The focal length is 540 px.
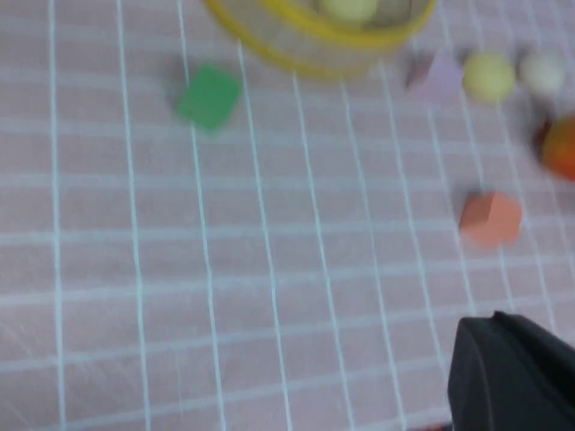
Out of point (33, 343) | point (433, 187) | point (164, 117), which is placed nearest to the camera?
point (33, 343)

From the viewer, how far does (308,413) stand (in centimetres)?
41.5

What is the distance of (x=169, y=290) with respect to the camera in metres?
0.392

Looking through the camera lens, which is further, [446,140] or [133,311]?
[446,140]

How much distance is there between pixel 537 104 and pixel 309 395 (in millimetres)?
470

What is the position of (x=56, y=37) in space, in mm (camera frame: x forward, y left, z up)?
(410, 174, 134)

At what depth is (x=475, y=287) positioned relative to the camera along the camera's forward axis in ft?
1.775

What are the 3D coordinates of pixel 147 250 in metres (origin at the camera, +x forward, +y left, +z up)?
(0.394, 0.102, -0.026)

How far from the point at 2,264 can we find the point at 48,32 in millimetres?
181

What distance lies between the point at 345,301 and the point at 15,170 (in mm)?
275

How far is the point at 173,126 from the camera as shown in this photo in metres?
0.436

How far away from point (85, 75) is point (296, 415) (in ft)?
0.999

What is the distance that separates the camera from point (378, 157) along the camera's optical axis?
532 millimetres

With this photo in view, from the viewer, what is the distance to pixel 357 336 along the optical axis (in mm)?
463

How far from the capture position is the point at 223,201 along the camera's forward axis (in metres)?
0.438

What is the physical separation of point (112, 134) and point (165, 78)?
0.235 ft

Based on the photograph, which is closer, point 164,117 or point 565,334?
point 164,117

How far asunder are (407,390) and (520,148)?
326mm

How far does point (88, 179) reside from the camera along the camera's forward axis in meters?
0.388

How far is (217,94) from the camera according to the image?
42.3 cm

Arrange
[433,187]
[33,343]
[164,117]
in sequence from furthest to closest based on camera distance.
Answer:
1. [433,187]
2. [164,117]
3. [33,343]

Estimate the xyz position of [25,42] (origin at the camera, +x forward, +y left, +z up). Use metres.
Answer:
(0.397, 0.191, 0.127)

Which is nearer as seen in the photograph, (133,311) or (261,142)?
(133,311)
